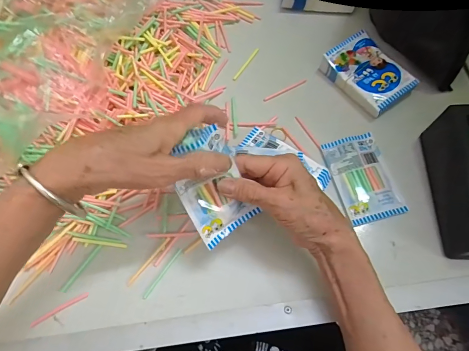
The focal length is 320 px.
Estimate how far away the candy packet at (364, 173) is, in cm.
38.0
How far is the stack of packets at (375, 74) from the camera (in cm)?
42.4
